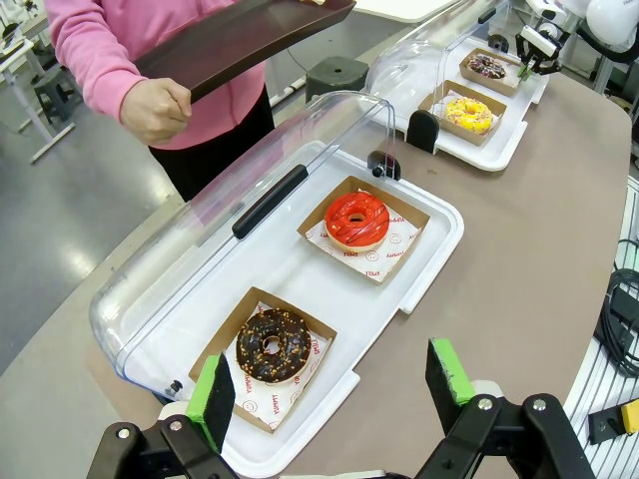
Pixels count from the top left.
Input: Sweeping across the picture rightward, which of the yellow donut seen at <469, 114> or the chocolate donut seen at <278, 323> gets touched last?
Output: the yellow donut
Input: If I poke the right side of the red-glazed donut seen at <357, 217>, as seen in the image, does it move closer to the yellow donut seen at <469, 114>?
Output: no
